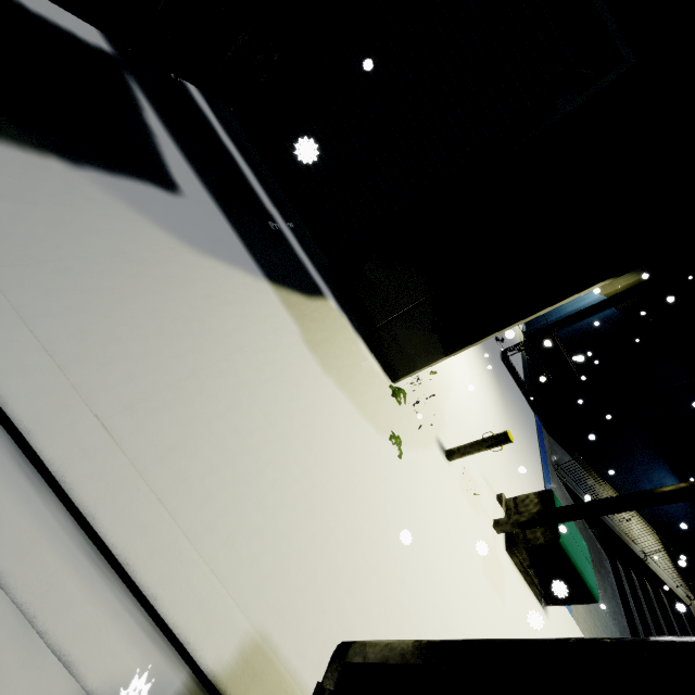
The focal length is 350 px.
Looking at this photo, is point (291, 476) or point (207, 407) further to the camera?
point (291, 476)

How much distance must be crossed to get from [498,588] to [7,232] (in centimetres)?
740

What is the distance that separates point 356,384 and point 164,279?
9.22 feet

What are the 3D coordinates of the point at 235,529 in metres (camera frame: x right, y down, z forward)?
(-0.90, 1.46, 2.78)

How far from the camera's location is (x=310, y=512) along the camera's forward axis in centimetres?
342

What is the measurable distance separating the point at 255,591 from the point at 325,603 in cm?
76

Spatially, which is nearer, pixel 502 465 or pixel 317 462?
pixel 317 462

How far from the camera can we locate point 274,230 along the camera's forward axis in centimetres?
523

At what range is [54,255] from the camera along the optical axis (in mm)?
2666

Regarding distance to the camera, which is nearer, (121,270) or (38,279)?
(38,279)

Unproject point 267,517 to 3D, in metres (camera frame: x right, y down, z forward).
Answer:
(-0.70, 1.49, 3.04)

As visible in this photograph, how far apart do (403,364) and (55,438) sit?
4.49m

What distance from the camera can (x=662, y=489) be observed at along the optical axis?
514 centimetres

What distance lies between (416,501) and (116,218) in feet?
16.0

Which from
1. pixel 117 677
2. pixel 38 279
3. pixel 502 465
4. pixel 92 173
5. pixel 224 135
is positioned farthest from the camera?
pixel 502 465

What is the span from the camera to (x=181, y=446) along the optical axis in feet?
9.03

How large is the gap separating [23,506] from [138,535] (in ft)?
2.18

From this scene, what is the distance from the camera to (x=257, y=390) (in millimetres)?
3602

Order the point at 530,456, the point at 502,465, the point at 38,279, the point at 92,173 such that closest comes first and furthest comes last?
the point at 38,279 → the point at 92,173 → the point at 502,465 → the point at 530,456

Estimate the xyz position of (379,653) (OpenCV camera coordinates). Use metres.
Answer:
(0.17, 1.58, 1.79)

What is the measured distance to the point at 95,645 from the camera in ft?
6.68

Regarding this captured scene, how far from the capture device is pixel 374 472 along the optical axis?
444 cm

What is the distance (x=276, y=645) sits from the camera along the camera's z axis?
8.58 feet
